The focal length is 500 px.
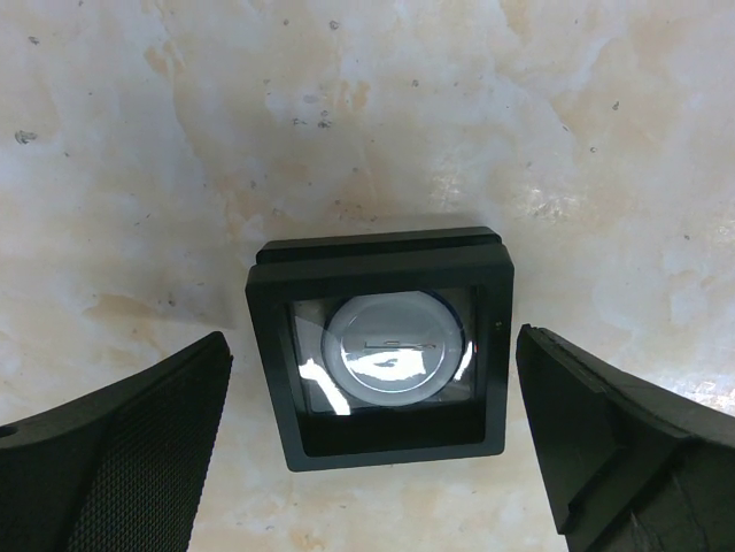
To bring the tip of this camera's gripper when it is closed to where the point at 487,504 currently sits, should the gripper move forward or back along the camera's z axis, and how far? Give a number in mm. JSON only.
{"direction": "forward", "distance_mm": 41}

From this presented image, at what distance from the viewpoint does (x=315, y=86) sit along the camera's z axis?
0.437 feet

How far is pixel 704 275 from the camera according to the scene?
15.4 cm

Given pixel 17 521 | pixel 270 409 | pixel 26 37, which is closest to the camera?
pixel 17 521

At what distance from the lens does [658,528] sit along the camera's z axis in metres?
0.075

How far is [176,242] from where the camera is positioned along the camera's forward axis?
14.9 centimetres

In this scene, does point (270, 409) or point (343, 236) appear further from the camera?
point (270, 409)

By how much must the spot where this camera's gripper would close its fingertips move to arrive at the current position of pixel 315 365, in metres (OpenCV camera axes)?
(-0.019, 0.008, 0.003)

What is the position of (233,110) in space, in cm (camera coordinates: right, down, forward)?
(-3.6, -4.5, 13.6)

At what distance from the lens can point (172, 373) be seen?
108 mm

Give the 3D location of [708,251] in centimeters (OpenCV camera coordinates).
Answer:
(10.6, -0.8, 15.1)

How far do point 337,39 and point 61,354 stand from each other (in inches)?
5.19

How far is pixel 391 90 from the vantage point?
0.134m

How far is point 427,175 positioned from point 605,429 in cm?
8.1

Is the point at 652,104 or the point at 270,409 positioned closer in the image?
the point at 652,104

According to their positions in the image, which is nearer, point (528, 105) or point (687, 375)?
point (528, 105)

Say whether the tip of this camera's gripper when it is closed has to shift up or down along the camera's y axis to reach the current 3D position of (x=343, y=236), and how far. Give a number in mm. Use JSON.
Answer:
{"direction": "up", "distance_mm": 31}

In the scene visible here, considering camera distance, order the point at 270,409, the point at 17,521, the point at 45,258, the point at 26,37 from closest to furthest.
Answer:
the point at 17,521 → the point at 26,37 → the point at 45,258 → the point at 270,409

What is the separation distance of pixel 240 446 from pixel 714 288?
0.169 meters

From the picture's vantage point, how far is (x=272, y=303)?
0.134m

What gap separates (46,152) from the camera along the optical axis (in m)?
0.140

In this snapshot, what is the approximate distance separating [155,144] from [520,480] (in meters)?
0.170

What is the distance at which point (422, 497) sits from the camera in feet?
0.618

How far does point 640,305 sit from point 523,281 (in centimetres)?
4.1

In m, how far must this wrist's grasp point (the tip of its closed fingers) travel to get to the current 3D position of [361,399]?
0.023

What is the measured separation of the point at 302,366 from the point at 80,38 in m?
0.107

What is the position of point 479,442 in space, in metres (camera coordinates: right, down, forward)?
(0.036, 0.053, 0.156)
